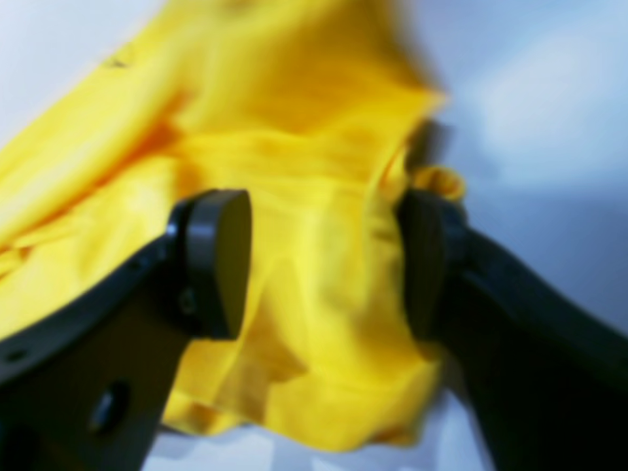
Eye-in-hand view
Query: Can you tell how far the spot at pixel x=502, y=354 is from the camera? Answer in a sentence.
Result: The photo places the spot at pixel x=502, y=354 at a depth of 6.6 centimeters.
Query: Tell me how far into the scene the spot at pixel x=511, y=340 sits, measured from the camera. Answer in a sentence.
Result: From where the picture was taken, the spot at pixel x=511, y=340 is about 6.3 centimeters away.
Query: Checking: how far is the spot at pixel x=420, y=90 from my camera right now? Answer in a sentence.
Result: The depth of the spot at pixel x=420, y=90 is 13.2 centimeters.
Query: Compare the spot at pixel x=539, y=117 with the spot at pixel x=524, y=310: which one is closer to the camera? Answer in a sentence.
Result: Checking the spot at pixel x=539, y=117 against the spot at pixel x=524, y=310, the one with less depth is the spot at pixel x=524, y=310.
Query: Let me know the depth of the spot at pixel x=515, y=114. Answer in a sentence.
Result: The camera is separated from the spot at pixel x=515, y=114 by 12.3 centimeters.
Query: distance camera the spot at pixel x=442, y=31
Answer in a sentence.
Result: The spot at pixel x=442, y=31 sits 13.8 centimeters from the camera.
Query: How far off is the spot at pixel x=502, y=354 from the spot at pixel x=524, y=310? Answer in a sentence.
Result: From the spot at pixel x=524, y=310 to the spot at pixel x=502, y=354 it is 1.0 centimeters.
